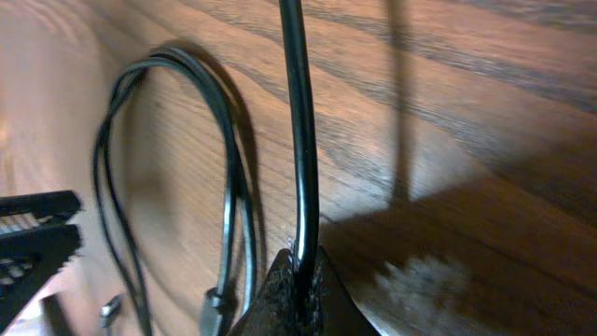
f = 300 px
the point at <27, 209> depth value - 8.0 inches.
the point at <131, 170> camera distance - 7.6 inches.
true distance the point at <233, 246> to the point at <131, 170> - 4.2 inches.
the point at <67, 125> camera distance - 11.2 inches.
